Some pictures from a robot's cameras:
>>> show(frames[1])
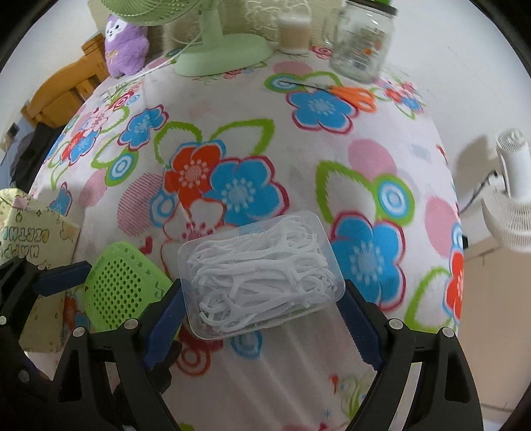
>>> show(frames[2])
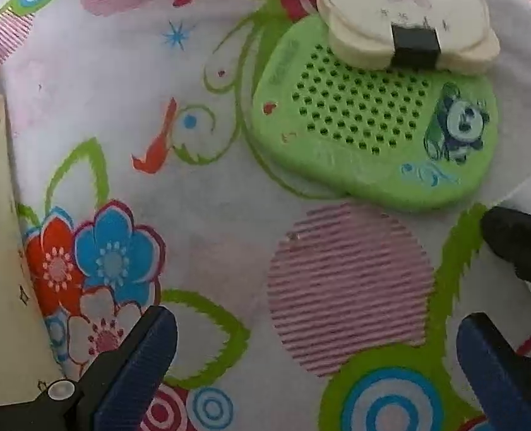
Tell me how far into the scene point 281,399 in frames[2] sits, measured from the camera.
12.2 cm, roughly.
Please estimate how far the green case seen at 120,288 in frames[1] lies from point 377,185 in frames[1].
Roughly 22.1 cm in a straight line.
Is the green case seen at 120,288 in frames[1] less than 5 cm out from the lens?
no
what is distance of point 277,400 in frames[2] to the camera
Depth: 12.2 cm.
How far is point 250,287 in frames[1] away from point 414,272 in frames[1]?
~13.4 cm
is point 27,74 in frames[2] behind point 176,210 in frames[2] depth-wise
yes
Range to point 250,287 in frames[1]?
10.8 cm, roughly.
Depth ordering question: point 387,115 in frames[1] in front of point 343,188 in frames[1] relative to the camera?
no
